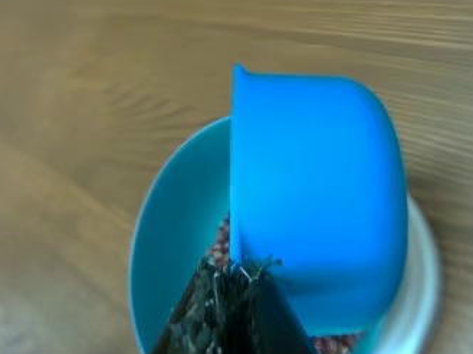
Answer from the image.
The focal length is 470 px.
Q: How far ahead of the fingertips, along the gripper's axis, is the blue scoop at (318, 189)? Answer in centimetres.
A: 2.0
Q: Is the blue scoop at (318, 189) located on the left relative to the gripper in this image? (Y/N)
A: N
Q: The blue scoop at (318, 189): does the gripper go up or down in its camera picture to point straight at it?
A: up
